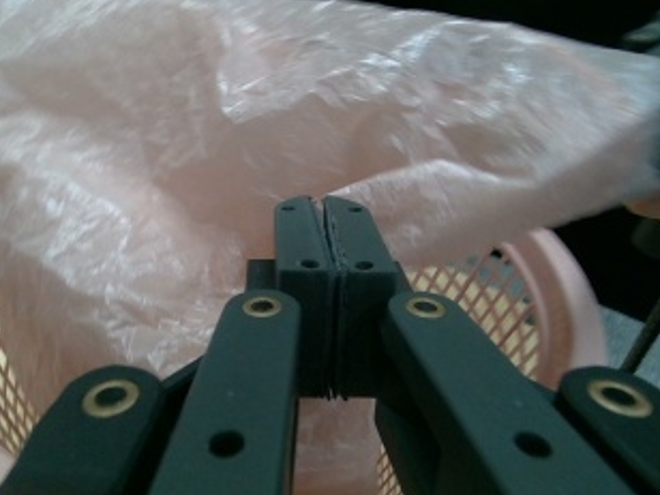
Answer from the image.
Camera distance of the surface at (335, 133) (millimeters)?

156 mm.

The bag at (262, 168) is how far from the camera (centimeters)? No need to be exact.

15 cm.

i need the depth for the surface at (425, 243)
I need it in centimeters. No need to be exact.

15 cm.

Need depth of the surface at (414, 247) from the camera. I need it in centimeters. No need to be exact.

15 cm.

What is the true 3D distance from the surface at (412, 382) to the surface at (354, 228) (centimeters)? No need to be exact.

5 cm.

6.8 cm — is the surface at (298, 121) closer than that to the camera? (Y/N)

N.

